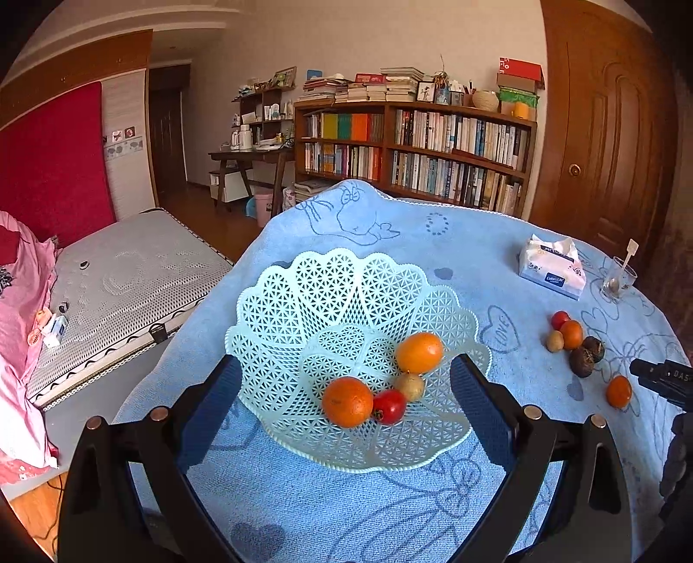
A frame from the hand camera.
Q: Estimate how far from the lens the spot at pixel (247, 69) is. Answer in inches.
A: It's 85.0 in away.
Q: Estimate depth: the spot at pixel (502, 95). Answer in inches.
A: 34.9 in or so.
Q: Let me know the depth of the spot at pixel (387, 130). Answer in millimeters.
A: Close to 1346 mm.
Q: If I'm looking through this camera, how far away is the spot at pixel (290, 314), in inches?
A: 9.8 in, roughly.
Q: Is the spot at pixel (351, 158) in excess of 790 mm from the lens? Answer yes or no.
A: Yes.
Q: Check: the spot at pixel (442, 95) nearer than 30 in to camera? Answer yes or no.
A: No.
